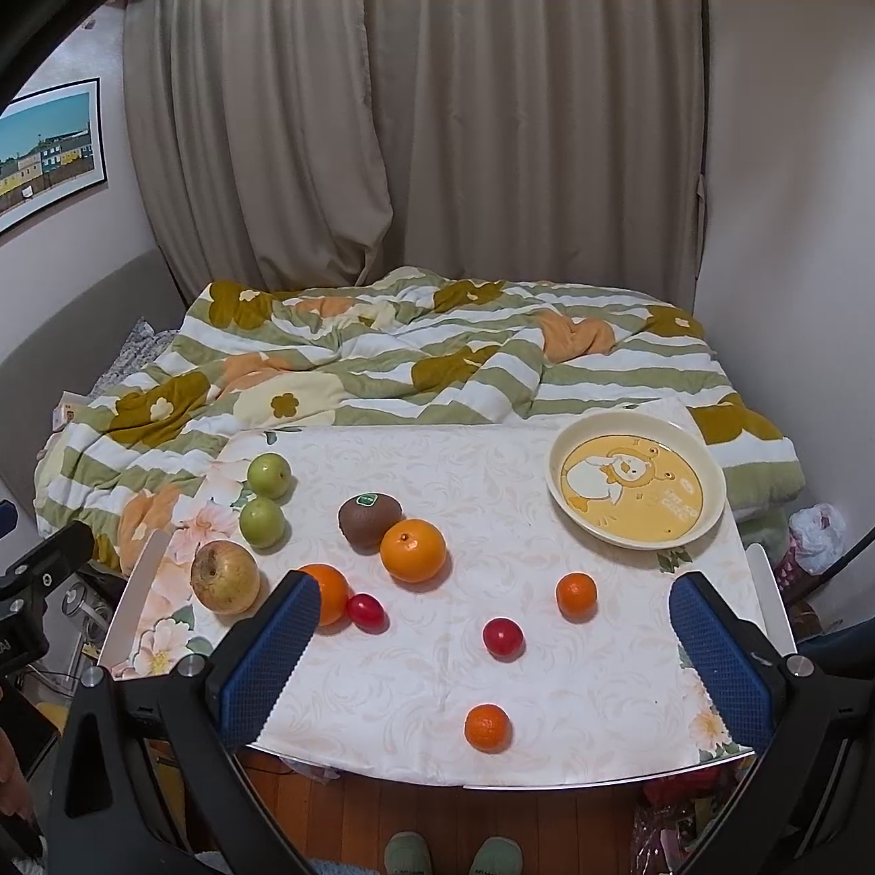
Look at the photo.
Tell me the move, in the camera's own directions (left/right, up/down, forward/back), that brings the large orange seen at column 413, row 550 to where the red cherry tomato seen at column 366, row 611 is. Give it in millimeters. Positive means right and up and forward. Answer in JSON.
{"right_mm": -39, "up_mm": -51, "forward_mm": -21}

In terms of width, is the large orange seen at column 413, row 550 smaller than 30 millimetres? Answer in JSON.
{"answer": false}

